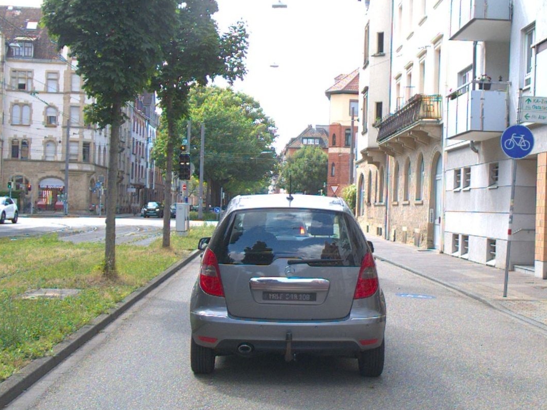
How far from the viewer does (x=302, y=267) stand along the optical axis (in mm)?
7016

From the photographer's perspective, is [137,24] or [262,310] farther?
[137,24]

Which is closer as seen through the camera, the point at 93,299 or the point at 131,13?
the point at 93,299

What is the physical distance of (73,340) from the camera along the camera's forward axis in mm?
8659

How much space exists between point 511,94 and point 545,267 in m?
5.01

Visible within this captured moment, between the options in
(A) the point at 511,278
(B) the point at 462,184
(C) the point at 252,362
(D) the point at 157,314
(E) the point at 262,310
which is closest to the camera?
(E) the point at 262,310

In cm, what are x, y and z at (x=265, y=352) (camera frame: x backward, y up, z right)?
(-720, -122, -6)

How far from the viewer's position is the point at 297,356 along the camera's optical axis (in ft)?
23.1

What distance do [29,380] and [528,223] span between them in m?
17.0

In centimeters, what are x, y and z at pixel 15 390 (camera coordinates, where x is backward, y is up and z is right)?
(-650, -138, -201)

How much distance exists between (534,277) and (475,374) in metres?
12.2

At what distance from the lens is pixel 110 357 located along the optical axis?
26.8ft

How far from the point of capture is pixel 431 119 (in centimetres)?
3192

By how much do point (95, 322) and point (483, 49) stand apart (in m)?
17.9

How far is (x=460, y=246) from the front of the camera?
2678 centimetres

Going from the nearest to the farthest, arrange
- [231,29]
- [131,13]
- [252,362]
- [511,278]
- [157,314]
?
[252,362]
[157,314]
[131,13]
[511,278]
[231,29]

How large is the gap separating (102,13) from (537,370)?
9.00 meters

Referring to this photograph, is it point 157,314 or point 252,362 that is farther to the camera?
point 157,314

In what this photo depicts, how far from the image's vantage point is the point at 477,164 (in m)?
24.9

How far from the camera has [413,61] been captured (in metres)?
36.3

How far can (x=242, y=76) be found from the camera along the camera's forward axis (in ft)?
76.8

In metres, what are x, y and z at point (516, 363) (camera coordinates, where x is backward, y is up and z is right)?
(-8.45, -1.56, 2.50)

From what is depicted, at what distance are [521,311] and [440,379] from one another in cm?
632
